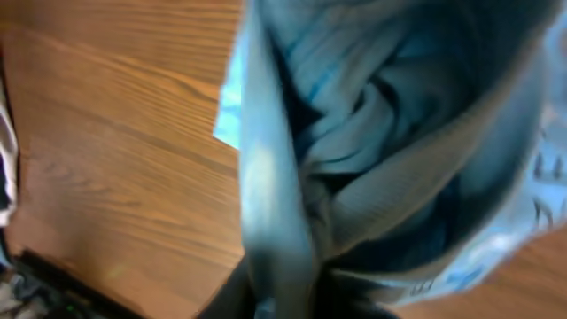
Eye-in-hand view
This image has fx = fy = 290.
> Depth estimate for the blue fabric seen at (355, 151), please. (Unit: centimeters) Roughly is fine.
19 centimeters
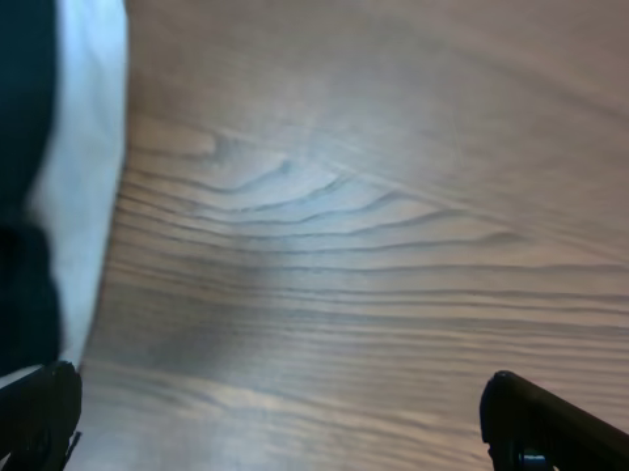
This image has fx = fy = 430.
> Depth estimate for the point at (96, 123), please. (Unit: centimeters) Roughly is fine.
17 centimeters
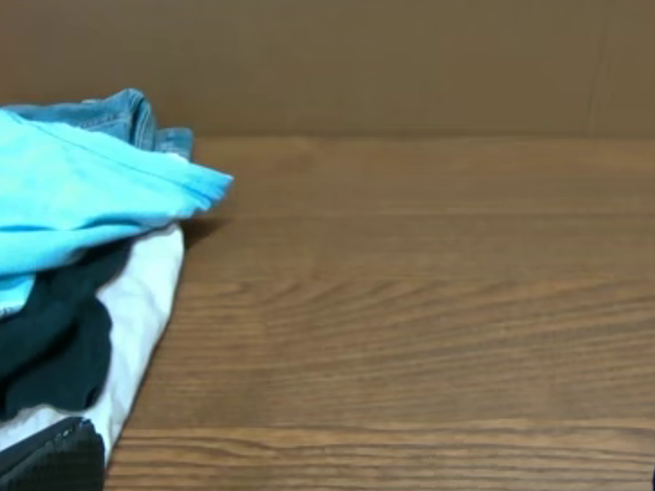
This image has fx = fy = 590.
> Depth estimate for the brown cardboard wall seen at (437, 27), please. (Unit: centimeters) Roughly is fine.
54 centimeters
